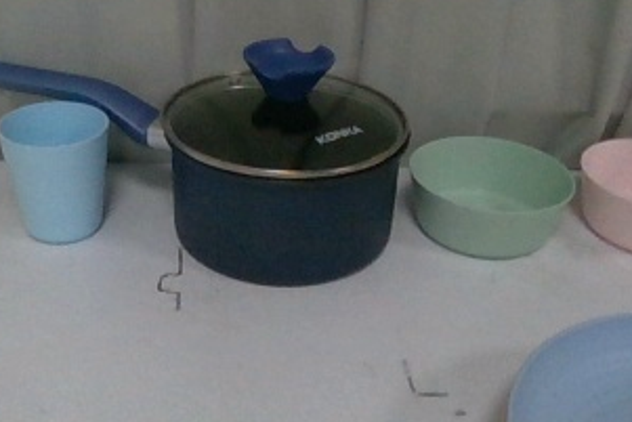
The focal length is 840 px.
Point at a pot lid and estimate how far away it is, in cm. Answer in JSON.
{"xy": [336, 131], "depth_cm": 55.4}
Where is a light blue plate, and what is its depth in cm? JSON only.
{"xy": [595, 393], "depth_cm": 45.6}
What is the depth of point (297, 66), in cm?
54.7
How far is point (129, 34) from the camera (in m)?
0.628
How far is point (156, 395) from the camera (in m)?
0.473
